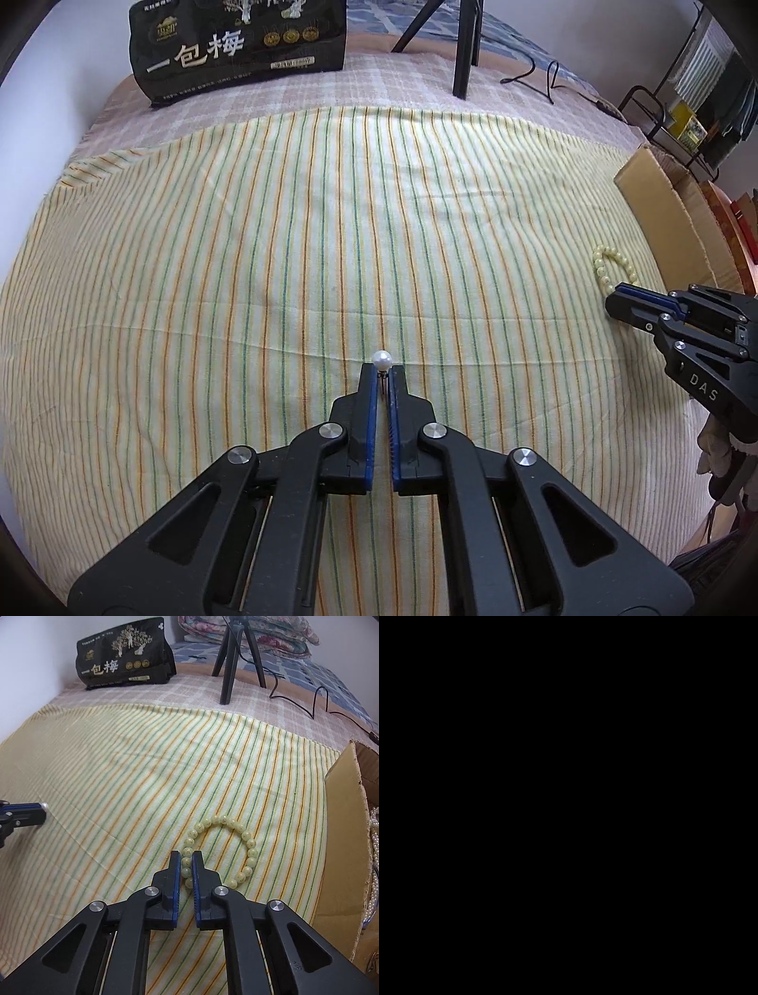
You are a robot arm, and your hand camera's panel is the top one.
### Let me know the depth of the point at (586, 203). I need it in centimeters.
19.7 centimeters

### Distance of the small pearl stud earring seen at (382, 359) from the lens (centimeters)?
12.6 centimeters

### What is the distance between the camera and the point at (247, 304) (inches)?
5.2 inches

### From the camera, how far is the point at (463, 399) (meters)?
0.128 meters

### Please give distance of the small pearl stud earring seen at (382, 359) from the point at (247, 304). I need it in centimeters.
7.0 centimeters

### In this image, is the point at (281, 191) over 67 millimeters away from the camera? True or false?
true

